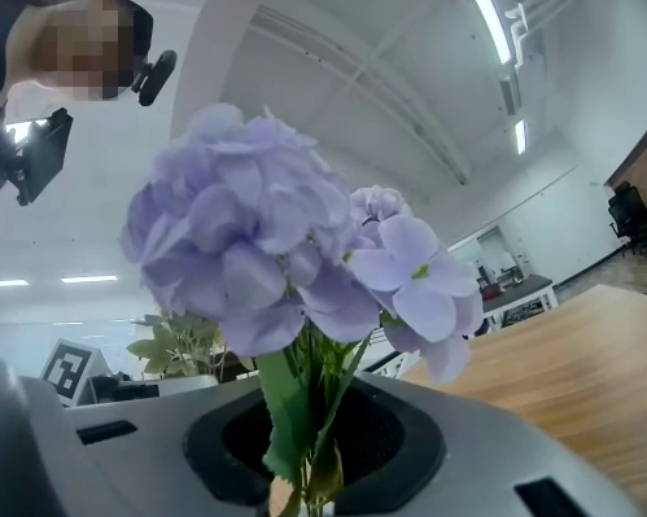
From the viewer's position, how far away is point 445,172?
139.48 inches

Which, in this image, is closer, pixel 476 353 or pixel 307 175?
pixel 307 175

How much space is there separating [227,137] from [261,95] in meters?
2.389

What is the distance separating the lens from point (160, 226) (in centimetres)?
5.1

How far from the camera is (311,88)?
5.732ft

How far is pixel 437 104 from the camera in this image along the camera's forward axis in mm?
2145

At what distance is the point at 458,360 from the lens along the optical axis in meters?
0.071

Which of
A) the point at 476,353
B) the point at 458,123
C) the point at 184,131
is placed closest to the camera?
the point at 476,353

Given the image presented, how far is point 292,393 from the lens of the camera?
2.73 inches

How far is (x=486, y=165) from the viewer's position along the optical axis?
350.9cm

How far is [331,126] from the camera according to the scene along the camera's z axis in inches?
87.70

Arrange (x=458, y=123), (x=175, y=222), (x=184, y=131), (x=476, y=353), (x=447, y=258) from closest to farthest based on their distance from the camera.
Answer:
(x=175, y=222), (x=447, y=258), (x=476, y=353), (x=184, y=131), (x=458, y=123)

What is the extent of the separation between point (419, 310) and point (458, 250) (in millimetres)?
5680

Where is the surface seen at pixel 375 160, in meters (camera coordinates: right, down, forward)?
(0.823, -1.567, 2.906)

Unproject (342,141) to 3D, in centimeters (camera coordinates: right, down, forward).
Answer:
(27.2, -159.9, 248.0)

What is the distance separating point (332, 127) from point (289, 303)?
2.757 m

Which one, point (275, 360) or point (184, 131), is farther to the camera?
point (184, 131)

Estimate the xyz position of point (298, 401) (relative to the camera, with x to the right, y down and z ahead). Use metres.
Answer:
(-0.010, 0.061, 0.071)

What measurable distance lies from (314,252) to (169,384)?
0.200 m

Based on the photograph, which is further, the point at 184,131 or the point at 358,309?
the point at 184,131

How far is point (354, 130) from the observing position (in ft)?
7.718

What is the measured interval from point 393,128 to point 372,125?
0.354 metres
